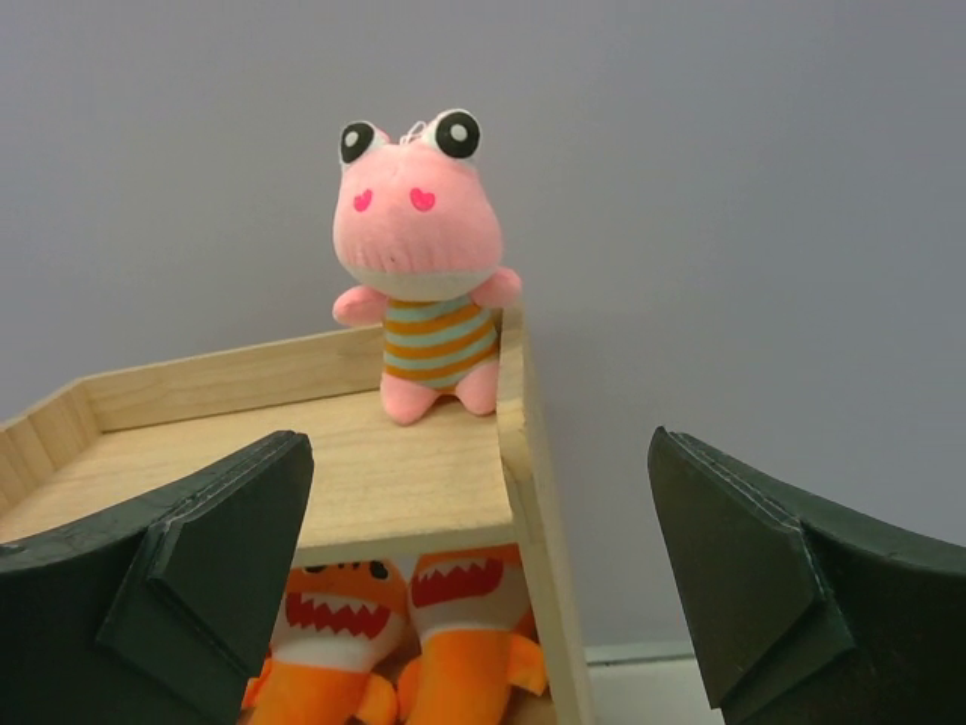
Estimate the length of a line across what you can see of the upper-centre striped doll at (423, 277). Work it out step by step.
Actual size ~ 17.5 cm
Edges: (407, 135), (438, 396)
Size in the image = sqrt((438 - 407)**2 + (396 - 135)**2) = 263 px
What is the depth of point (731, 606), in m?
0.10
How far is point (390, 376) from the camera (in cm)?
42.6
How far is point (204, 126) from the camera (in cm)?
53.2
